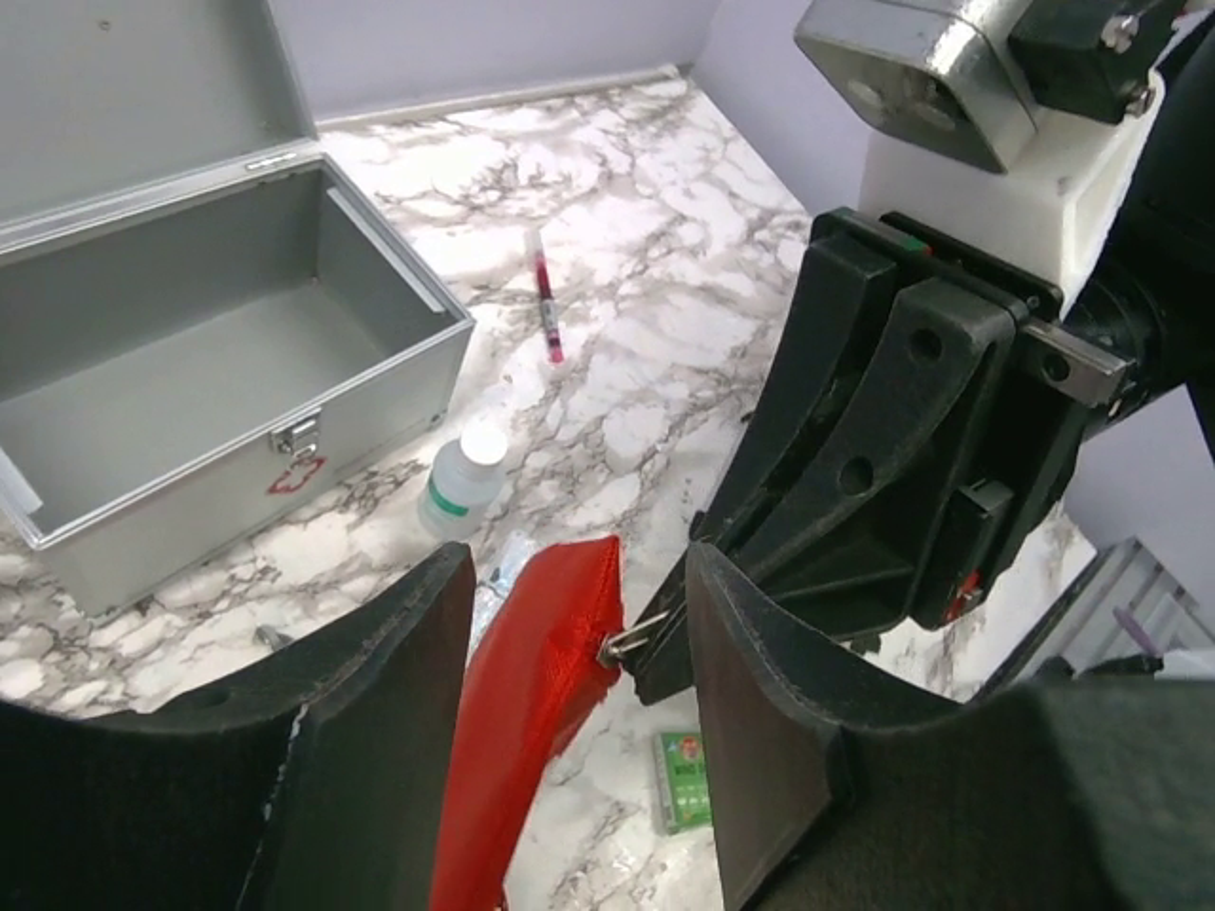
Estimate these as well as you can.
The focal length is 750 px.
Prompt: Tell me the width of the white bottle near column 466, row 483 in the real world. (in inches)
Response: ~1.7 inches

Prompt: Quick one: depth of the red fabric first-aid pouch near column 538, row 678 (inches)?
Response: ~7.3 inches

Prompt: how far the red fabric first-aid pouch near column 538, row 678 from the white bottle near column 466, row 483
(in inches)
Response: ~11.0 inches

